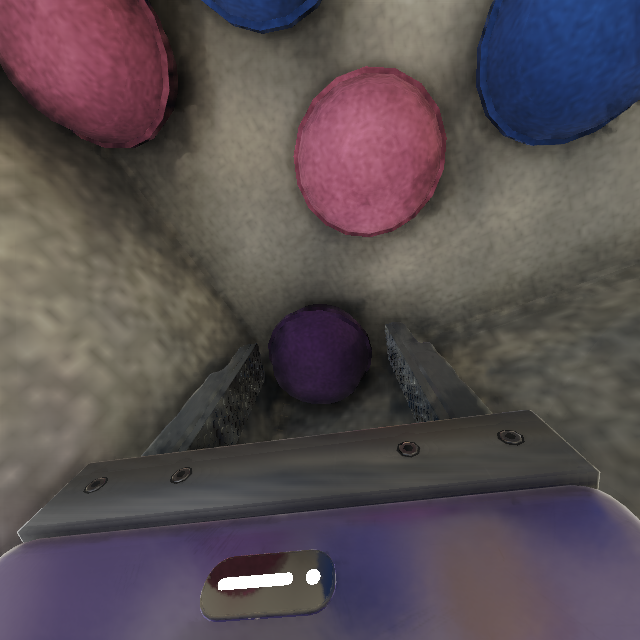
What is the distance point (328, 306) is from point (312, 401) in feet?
0.185

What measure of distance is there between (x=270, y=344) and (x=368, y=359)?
0.060m

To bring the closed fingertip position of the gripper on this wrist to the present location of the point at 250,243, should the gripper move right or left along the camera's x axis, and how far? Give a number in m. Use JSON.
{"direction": "left", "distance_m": 0.045}

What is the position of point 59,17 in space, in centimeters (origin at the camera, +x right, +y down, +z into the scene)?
(-8.2, -9.5, 9.5)

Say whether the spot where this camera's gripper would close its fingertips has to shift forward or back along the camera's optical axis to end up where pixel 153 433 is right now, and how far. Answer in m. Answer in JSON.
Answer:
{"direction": "back", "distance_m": 0.055}

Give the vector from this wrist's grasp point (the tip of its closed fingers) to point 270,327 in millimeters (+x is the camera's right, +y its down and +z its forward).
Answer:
(-38, -14, 33)

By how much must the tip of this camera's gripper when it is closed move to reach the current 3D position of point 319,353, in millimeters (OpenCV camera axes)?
(-2, -2, -27)

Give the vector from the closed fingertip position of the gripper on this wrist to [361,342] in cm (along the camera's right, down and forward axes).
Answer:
(2.2, -0.7, -1.3)

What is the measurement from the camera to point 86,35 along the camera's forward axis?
0.099 meters

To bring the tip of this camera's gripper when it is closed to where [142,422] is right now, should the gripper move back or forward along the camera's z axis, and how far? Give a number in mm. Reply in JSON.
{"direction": "back", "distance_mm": 57}

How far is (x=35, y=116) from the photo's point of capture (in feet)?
0.448

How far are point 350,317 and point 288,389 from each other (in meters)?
0.054

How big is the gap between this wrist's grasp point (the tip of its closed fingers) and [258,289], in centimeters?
6.2

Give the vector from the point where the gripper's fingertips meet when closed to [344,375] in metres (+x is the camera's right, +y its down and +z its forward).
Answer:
(0.011, 0.010, -0.023)

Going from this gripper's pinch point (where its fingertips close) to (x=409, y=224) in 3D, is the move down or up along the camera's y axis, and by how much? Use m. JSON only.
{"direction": "up", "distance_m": 0.073}

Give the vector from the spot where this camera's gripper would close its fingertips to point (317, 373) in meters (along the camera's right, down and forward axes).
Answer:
(-0.003, 0.009, -0.026)

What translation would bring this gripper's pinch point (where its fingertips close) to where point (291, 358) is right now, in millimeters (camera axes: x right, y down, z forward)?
(-17, 1, -23)

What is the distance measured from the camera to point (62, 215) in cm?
13.0

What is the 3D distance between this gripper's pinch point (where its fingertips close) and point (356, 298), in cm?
4.3

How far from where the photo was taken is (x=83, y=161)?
151 mm
